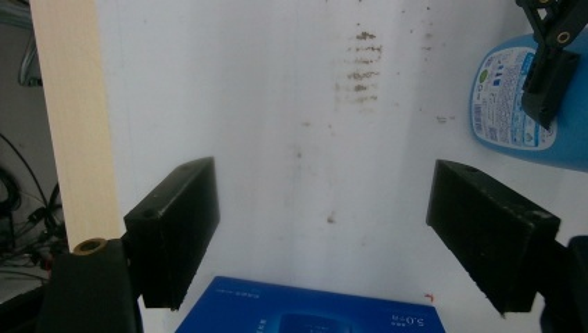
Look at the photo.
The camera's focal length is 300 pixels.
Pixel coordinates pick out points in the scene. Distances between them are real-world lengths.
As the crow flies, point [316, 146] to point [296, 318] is 17 cm.
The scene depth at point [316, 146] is 30 cm.
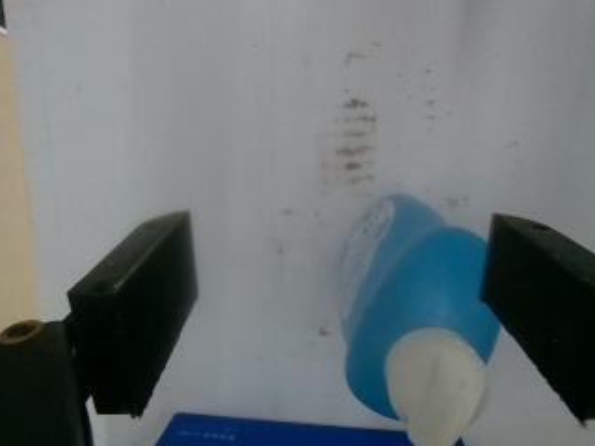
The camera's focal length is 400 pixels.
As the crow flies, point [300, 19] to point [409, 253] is 21 cm.
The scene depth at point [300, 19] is 29 cm.
